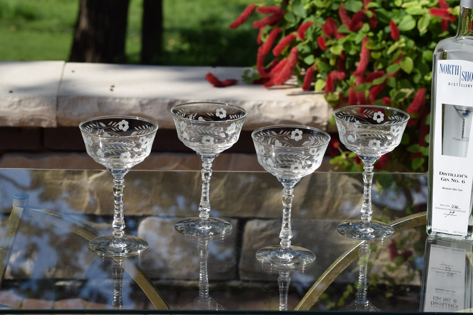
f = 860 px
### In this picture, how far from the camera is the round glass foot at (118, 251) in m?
0.926 m.

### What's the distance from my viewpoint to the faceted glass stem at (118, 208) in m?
0.934 m.

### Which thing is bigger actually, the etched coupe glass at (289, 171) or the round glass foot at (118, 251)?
The etched coupe glass.

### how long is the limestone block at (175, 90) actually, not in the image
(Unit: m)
0.504 m.

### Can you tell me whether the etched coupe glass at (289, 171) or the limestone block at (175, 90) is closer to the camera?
The etched coupe glass.

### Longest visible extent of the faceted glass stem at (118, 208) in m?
0.083 m.

